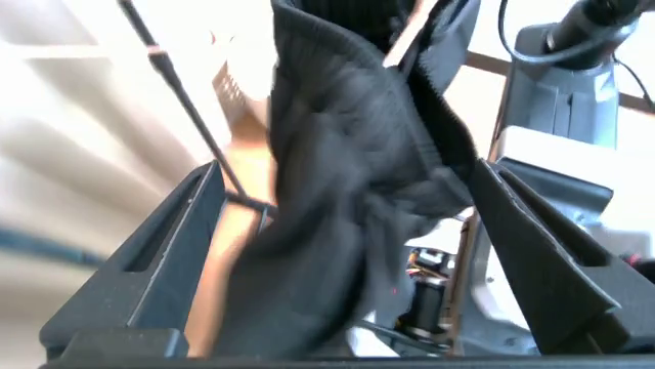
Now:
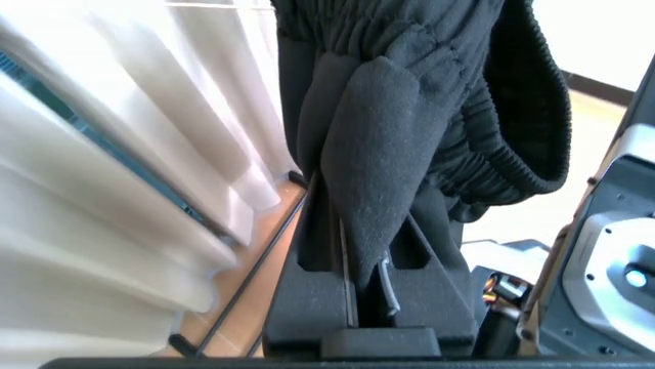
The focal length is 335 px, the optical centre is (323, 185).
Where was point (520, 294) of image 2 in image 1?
[438, 261]
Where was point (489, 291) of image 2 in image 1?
[413, 265]
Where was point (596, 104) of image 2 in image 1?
[475, 71]
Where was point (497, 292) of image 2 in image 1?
[420, 263]
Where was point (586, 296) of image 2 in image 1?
[489, 297]
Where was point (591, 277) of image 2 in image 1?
[491, 279]
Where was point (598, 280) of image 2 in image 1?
[496, 281]
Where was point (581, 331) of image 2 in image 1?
[490, 329]
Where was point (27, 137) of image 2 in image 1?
out of view
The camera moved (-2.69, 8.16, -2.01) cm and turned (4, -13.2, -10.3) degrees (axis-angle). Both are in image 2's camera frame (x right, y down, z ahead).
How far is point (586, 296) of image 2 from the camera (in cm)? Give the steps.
Match in image 1: (489, 297)
Lens distortion: small
Corrected for the turn = (489, 297) rotated by (-4, 13.2, 10.3) degrees = (576, 385)
Parallax in y = 385 - 296 = 89 px
Pixels from centre = 385 - 185 = 200 px
Depth = (focal length * move down - pixels from centre * move ahead) / parallax = (335 * 8.16 - 200 * (-2.01)) / 89 = (2733.6 - (-402)) / 89 = 3135.6 / 89 = 35.2 cm
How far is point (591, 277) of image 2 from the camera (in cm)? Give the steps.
Match in image 1: (491, 279)
Lens distortion: small
Corrected for the turn = (491, 279) rotated by (-4, 13.2, 10.3) degrees = (582, 364)
Parallax in y = 364 - 277 = 87 px
Pixels from centre = 364 - 185 = 179 px
Depth = (focal length * move down - pixels from centre * move ahead) / parallax = (335 * 8.16 - 179 * (-2.01)) / 87 = (2733.6 - (-359.79)) / 87 = 3093.39 / 87 = 35.6 cm
